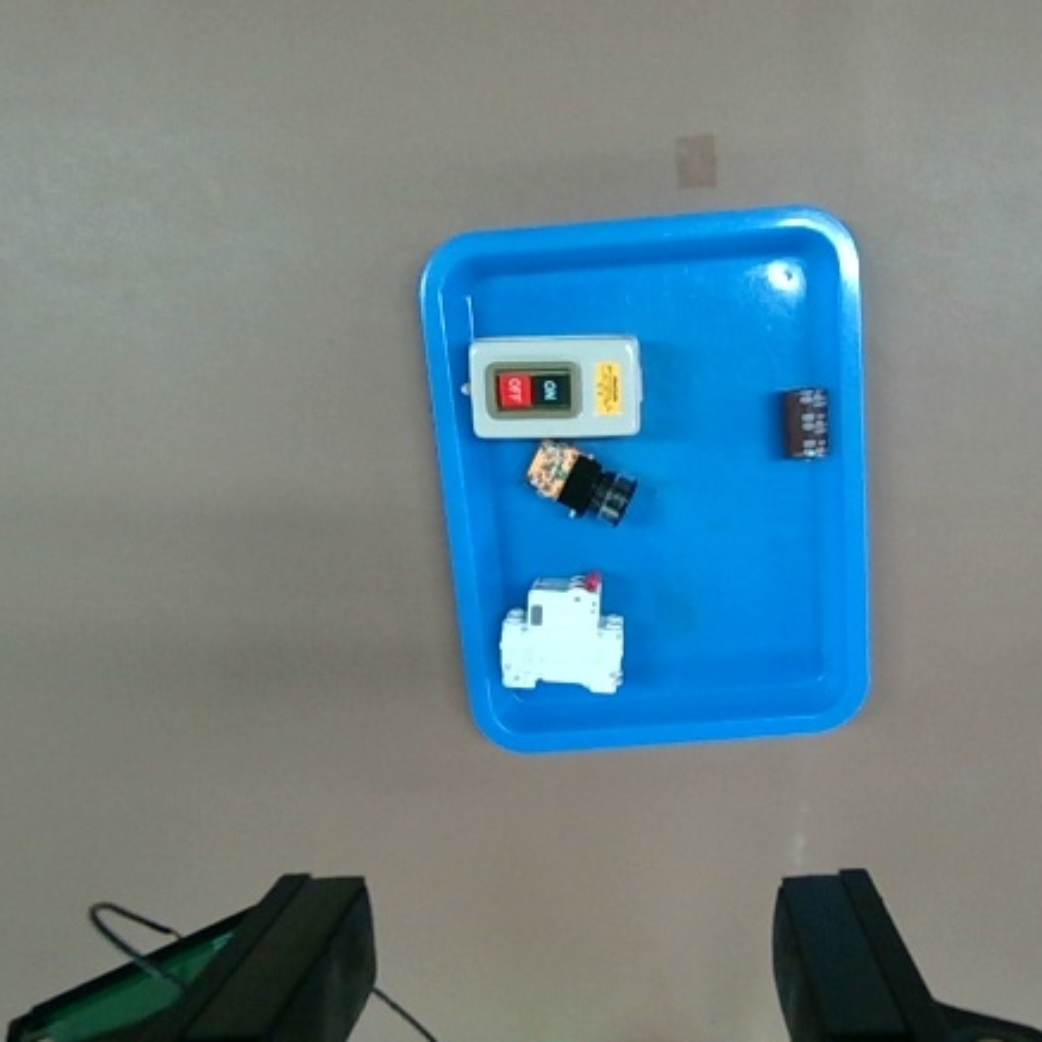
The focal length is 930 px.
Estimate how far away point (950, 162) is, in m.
0.557
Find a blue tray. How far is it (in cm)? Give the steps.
Pixel: (733, 565)
Endpoints: (635, 221), (674, 741)
Span in the image = sqrt((674 - 635)**2 + (741 - 221)**2) = 521 px
Physical span ~ 33.0 cm
Depth = focal length * physical span / span in the image = 930 * 33.0 / 521 = 58.9 cm
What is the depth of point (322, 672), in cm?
63.8
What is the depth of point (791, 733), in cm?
61.9
